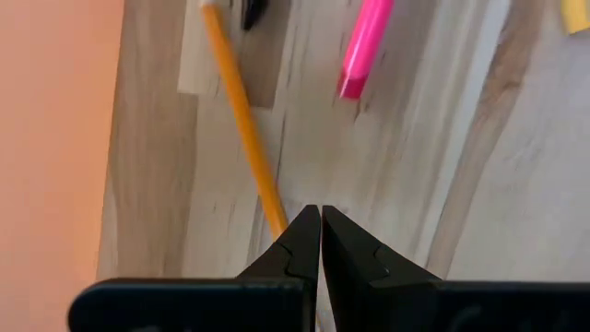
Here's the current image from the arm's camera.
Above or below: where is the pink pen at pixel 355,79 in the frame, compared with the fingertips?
above
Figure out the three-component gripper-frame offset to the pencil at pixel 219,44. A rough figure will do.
left by 4 cm; up by 6 cm; forward by 4 cm
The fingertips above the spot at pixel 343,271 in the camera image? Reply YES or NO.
YES
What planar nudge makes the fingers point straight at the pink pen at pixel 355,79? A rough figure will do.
right by 1 cm; up by 5 cm
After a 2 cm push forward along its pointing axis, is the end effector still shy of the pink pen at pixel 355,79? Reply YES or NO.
YES
